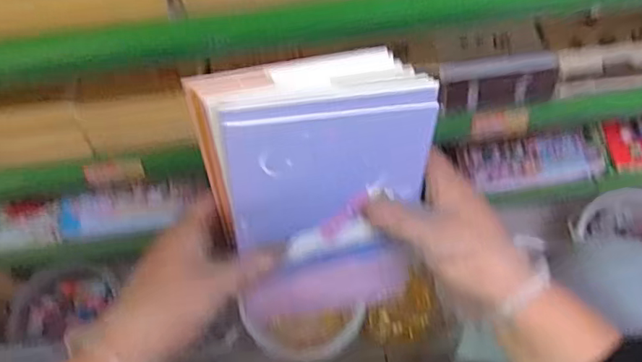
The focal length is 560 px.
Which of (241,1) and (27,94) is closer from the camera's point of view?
(241,1)

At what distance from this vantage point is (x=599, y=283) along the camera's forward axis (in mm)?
410

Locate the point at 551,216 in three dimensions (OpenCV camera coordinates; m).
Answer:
(0.376, 0.057, 0.911)

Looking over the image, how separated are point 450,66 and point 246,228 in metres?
0.39

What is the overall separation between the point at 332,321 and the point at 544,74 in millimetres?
440

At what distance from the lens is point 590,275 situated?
41.6 centimetres

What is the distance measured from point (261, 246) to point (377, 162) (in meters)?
0.10

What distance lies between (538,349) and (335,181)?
17.4 cm

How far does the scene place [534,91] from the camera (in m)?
0.66

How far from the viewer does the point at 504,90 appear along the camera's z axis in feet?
2.15

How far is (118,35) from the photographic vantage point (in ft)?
1.97

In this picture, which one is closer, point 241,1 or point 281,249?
point 281,249

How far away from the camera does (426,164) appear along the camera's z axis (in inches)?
15.54

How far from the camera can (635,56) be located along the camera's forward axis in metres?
0.65

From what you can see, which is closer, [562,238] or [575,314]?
[575,314]

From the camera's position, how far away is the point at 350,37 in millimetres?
654

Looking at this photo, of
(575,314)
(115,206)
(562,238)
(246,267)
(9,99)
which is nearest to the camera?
(575,314)

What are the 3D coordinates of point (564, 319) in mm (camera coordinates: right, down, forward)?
(156, 89, 359)

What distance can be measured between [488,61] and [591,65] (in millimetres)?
115

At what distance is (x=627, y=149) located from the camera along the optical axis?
0.82 m

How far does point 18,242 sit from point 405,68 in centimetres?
66.7

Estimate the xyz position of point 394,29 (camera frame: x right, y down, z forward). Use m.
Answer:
(0.085, -0.176, 0.649)

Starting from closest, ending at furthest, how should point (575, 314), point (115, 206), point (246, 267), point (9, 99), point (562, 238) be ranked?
point (575, 314) → point (246, 267) → point (9, 99) → point (115, 206) → point (562, 238)
